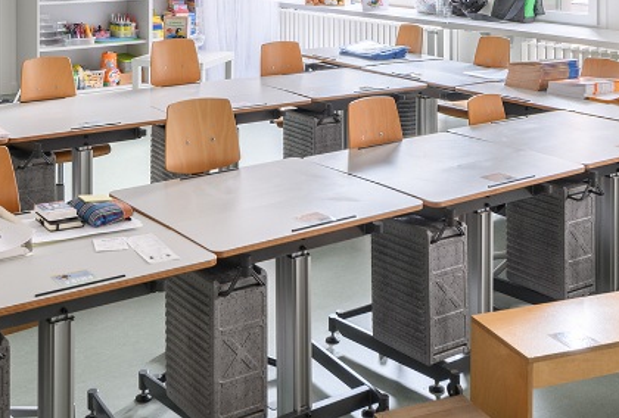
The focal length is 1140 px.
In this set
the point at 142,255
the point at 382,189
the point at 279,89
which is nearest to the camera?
the point at 142,255

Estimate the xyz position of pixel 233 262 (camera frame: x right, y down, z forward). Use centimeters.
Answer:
(-24, 17, 360)

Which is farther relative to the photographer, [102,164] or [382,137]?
[102,164]

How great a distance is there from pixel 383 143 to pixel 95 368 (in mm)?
1563

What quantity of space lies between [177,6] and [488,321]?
6942 mm

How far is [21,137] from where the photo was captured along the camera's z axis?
512 centimetres

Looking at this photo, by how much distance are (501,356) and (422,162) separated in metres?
1.35

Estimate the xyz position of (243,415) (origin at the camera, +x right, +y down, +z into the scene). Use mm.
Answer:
(-209, 658, 3709)

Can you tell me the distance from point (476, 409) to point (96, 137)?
268cm

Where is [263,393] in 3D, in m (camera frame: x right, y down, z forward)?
(-0.15, 0.59, 3.74)

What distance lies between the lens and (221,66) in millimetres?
9645

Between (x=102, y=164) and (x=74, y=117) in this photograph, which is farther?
(x=102, y=164)

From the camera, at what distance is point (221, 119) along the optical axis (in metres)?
4.89

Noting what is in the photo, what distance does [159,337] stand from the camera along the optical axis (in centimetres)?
471

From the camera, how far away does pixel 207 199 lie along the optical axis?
406cm

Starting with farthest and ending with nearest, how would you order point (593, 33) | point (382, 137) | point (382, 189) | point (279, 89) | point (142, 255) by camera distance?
point (593, 33) → point (279, 89) → point (382, 137) → point (382, 189) → point (142, 255)

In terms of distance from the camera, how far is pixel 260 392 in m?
3.74

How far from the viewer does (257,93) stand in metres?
6.30

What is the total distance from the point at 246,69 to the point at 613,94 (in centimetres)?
457

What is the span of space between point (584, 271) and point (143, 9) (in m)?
5.94

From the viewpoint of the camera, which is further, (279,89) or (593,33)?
(593,33)

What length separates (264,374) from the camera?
12.2ft

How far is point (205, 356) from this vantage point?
12.0 ft
